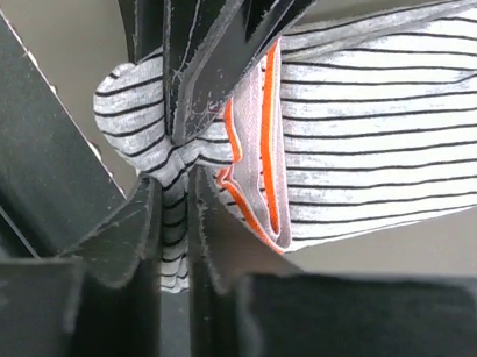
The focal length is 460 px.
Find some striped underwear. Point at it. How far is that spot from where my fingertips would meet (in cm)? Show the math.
Where the fingertips would meet: at (178, 175), depth ≈ 14.9 cm
Striped underwear: at (377, 121), depth ≈ 17.5 cm
Ahead = object depth - fingertip depth = 17.5 - 14.9 = 2.6 cm
Right of the fingertips ≈ 7.6 cm
Down from the fingertips ≈ -1.7 cm
Total distance = sqrt(ahead^2 + right^2 + down^2) = sqrt(2.6^2 + 7.6^2 + (-1.7)^2) = 8.2 cm
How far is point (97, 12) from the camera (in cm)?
15.0
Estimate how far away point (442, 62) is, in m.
0.177
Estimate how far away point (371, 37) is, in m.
0.169
